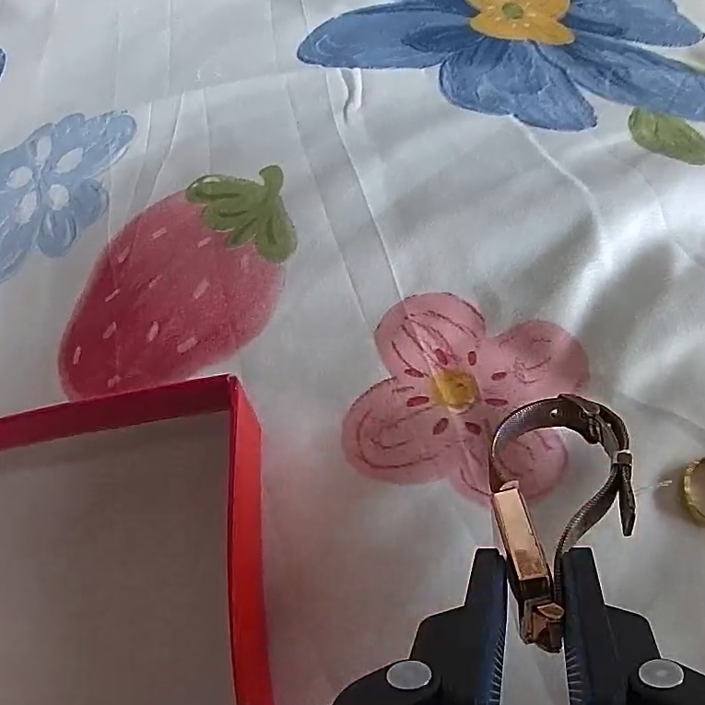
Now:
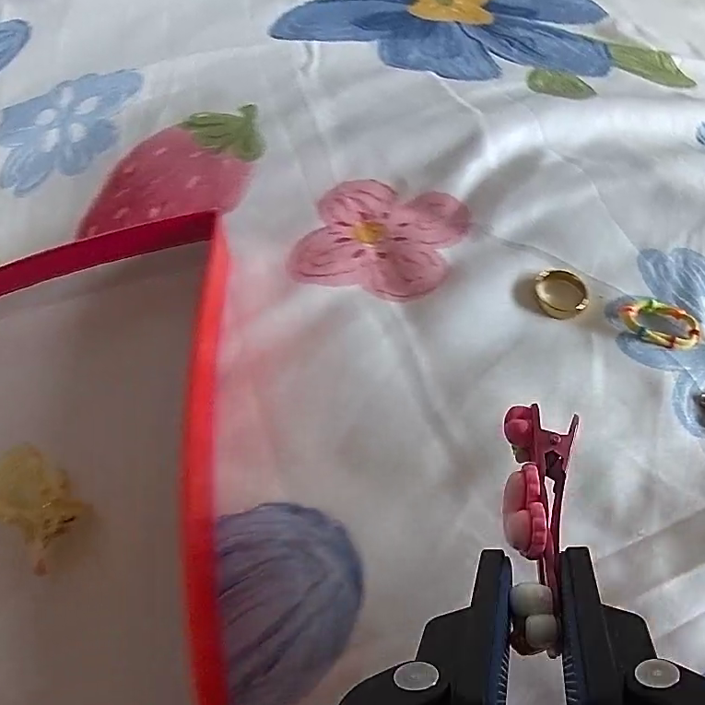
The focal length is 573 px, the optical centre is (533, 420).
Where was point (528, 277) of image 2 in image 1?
[674, 468]
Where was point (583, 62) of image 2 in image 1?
[688, 100]
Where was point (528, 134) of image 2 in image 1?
[648, 221]
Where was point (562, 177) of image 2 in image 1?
[703, 296]
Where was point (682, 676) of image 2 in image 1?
on the gripper
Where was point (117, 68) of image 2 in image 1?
[105, 109]
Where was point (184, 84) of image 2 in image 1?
[190, 130]
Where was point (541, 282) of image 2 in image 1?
[690, 474]
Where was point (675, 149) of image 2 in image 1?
out of view
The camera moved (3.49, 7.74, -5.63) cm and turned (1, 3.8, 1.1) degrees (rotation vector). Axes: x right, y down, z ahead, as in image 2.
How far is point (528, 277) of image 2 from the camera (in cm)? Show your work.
Match in image 1: (674, 468)
Lens distortion: small
Corrected for the turn = (674, 468) rotated by (-1, -3.8, -1.1) degrees = (635, 475)
Parallax in y = 475 − 277 = 198 px
Pixels from centre = 475 − 420 = 55 px
Depth = (focal length × move down − pixels from centre × move ahead) ÷ parallax = (573 × 7.74 − 55 × (-5.63)) ÷ 198 = (4435.02 − (-309.65)) ÷ 198 = 4744.67 ÷ 198 = 24.0 cm
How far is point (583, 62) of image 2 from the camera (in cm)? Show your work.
Match in image 1: (688, 100)
Lens distortion: too large to triangulate
Depth ≈ 37.9 cm
